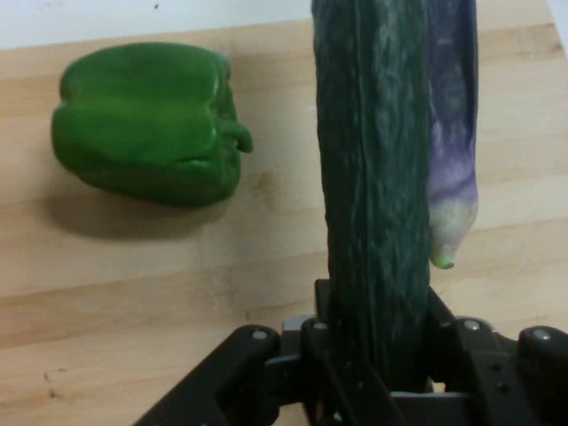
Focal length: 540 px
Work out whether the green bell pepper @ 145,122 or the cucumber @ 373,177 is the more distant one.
The green bell pepper is more distant.
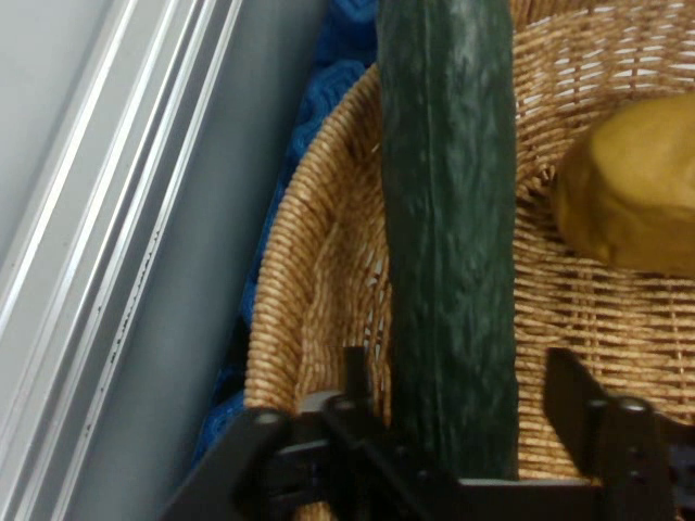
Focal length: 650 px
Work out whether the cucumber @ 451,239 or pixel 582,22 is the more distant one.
Pixel 582,22 is more distant.
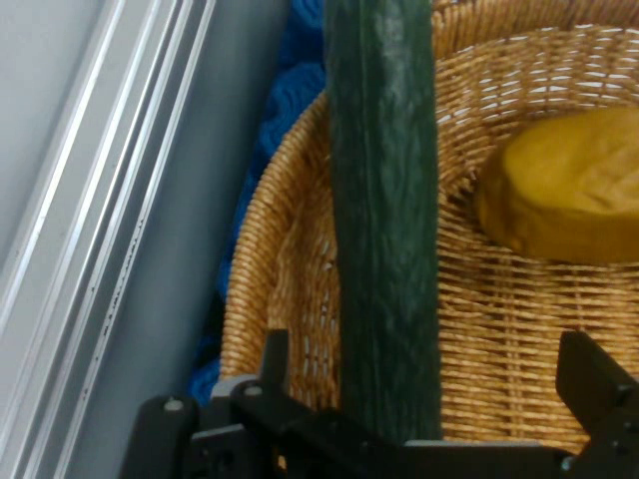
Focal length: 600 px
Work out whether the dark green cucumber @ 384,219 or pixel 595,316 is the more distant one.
Pixel 595,316 is more distant.
